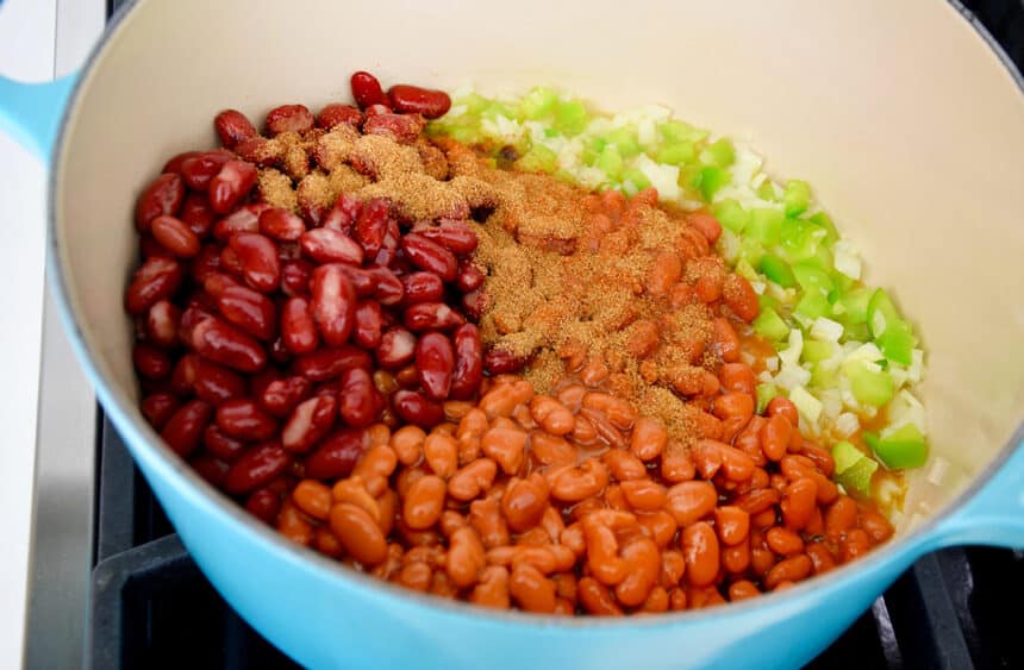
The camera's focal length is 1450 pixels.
Question: Give your best guess for how wide the green pepper piece at pixel [900, 448] is. Measure in mm. Leave out the unit.
Answer: 12

Question: Give me a length estimate for the green pepper piece at pixel [900, 448]. Measure in mm. Leave out the unit.
Answer: 17

Question: What's the camera depth reading for the green pepper piece at pixel [900, 448]? Measure in mm. Leave out the unit.
Answer: 393

